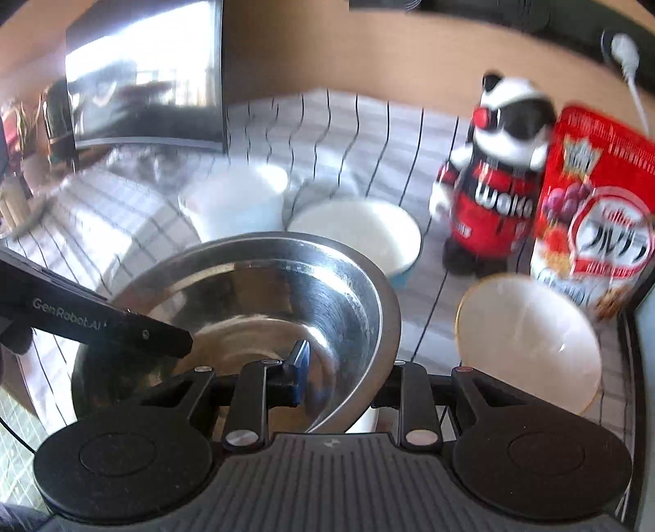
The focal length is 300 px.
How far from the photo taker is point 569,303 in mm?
235

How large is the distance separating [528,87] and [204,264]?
30.3 cm

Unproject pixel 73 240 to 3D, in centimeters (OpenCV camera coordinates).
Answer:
(-49.7, -6.6, 42.8)

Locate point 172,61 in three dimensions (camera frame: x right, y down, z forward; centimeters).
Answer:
(-24.9, -33.3, 34.2)

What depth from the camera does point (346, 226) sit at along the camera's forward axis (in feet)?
1.125

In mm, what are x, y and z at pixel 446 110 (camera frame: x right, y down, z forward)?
(149, -214, 337)

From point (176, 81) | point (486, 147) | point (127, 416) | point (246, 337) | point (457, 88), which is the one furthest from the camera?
point (176, 81)

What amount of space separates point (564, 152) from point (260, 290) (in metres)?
0.277

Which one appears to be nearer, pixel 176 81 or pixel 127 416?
pixel 127 416

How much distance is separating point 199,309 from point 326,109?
363 millimetres

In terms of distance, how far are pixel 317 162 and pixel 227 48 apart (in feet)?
0.940

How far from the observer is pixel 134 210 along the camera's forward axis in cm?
40.8

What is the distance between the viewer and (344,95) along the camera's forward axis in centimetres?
38.3

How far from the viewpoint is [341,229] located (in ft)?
1.124

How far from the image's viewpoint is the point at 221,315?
6.92 inches

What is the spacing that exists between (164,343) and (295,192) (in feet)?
1.103

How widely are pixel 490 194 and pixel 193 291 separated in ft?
0.896

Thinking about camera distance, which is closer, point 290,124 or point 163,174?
point 290,124

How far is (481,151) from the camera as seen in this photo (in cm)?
25.5

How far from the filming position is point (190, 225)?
1.374ft

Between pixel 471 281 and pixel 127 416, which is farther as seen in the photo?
pixel 471 281

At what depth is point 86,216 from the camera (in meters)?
0.429

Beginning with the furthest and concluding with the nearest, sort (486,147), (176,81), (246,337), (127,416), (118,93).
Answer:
(118,93)
(176,81)
(486,147)
(246,337)
(127,416)
